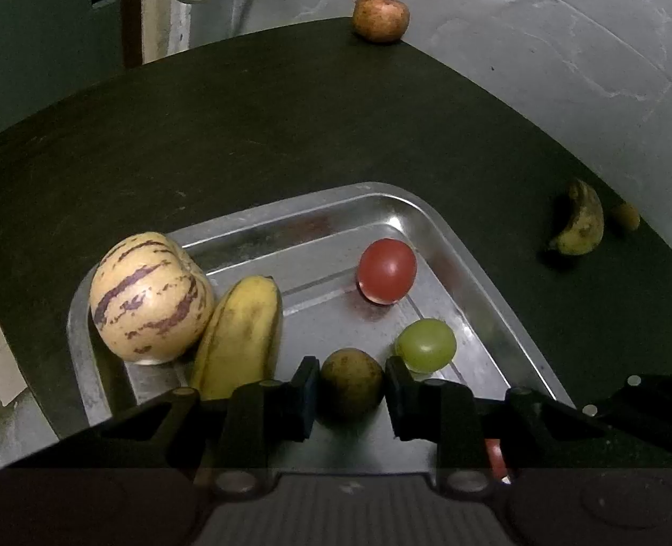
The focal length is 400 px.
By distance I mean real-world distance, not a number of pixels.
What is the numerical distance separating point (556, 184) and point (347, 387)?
29.3 cm

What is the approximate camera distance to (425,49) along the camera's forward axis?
41.4 cm

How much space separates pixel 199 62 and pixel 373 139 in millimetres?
172

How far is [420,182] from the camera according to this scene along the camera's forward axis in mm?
268

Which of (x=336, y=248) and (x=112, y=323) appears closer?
(x=112, y=323)

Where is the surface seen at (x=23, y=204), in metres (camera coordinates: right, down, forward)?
(-0.192, -0.041, 0.183)

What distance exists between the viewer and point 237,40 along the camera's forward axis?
13.10 inches

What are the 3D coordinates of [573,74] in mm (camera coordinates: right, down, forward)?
(245, -207, 318)

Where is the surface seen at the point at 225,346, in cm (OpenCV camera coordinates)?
(-4.0, 2.6, 13.7)

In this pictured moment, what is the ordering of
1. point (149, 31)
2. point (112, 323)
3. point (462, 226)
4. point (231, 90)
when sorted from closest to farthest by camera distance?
point (112, 323), point (462, 226), point (231, 90), point (149, 31)

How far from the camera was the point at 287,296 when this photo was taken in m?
0.19

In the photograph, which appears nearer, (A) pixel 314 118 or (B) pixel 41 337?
(B) pixel 41 337

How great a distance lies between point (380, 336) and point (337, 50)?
310mm

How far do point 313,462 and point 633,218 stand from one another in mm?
344

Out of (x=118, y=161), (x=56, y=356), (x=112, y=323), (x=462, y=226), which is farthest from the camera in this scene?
(x=462, y=226)

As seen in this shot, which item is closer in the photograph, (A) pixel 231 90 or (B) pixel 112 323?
(B) pixel 112 323

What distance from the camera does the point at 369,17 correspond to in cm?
36.3

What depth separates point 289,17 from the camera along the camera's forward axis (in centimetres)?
50.7

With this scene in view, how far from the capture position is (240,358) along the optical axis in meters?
0.14

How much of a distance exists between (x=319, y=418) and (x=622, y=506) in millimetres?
137

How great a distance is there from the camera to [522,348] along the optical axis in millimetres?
189

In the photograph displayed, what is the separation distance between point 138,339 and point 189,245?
65mm

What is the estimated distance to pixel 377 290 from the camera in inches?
7.40
